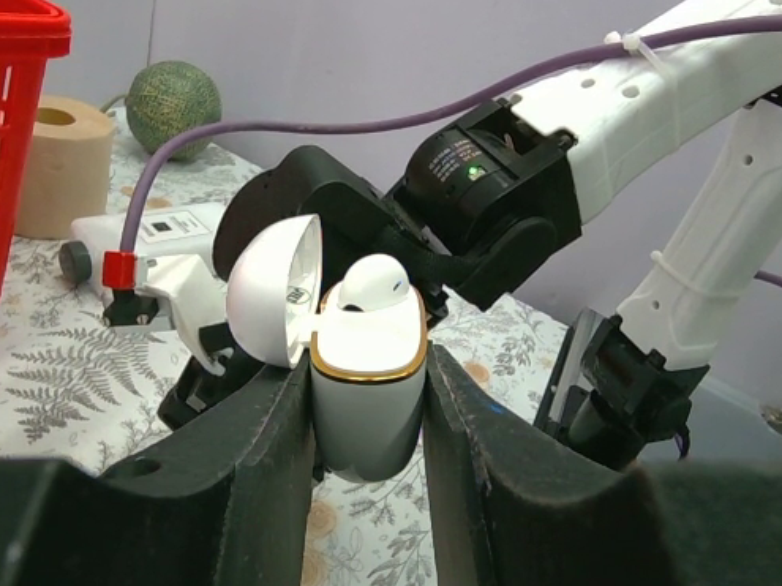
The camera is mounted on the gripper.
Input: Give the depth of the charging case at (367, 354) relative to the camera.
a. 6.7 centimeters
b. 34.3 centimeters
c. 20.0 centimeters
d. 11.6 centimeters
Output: d.
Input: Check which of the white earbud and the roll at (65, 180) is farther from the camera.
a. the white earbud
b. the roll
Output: b.
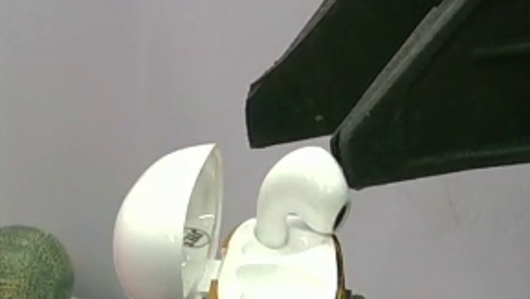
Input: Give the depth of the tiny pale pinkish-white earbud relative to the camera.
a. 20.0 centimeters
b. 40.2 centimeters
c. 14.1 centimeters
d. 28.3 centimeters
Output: c.
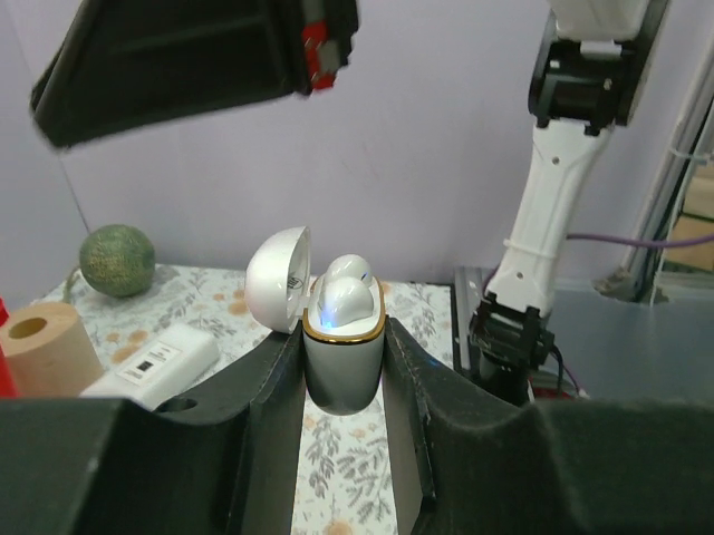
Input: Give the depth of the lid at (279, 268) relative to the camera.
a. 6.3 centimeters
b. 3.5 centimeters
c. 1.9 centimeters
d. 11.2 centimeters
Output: d.
